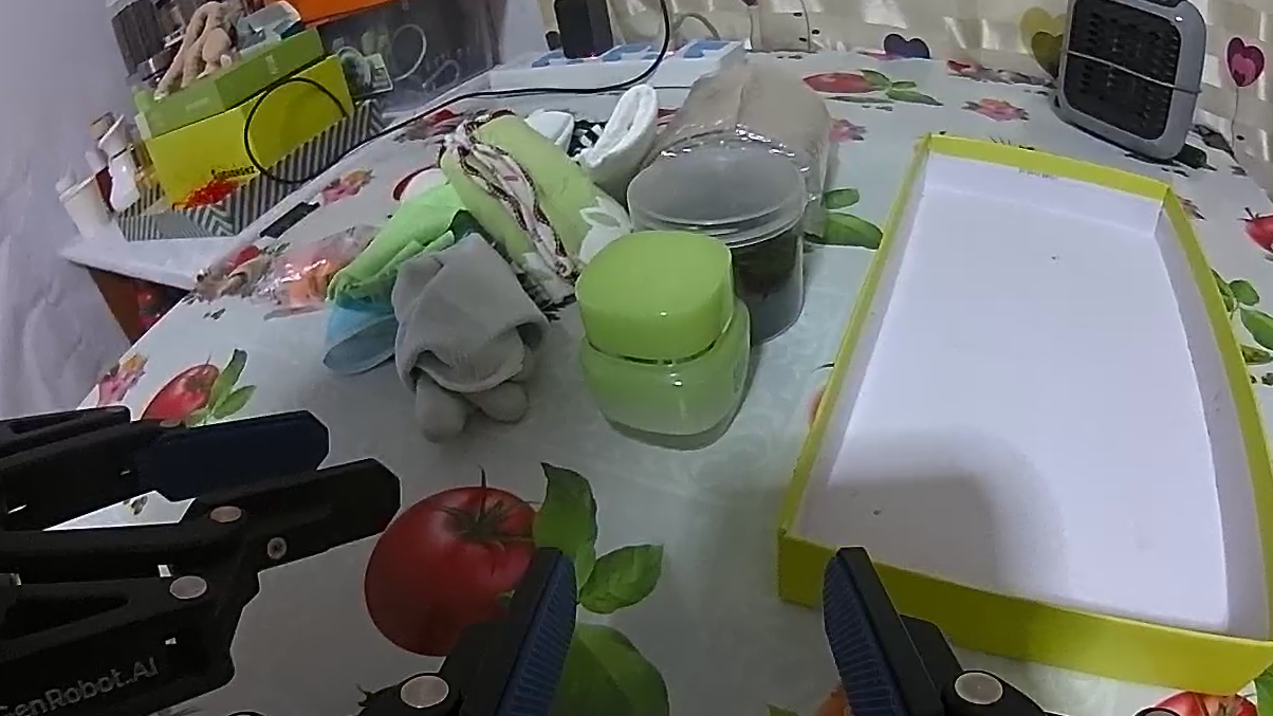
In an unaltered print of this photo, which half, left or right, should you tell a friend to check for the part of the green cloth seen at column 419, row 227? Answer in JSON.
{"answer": "left"}

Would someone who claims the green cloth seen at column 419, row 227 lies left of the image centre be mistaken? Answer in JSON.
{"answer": "no"}

